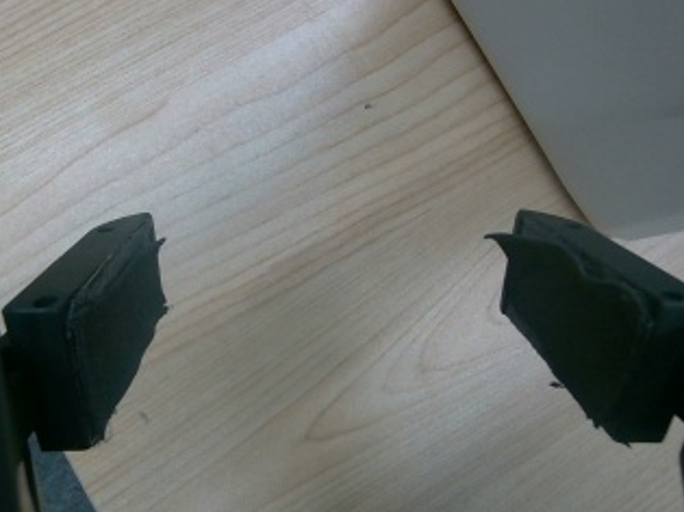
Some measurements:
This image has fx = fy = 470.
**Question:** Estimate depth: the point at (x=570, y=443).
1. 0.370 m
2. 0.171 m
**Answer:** 2.

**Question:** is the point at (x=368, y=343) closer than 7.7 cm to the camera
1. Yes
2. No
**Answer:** 2.

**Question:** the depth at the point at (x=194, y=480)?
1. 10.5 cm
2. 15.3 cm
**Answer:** 2.

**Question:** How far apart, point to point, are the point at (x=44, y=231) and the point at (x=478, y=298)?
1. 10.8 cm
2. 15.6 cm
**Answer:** 2.

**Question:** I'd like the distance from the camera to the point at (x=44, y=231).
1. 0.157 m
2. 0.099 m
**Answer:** 1.

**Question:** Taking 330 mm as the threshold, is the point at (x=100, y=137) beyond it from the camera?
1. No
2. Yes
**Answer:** 1.

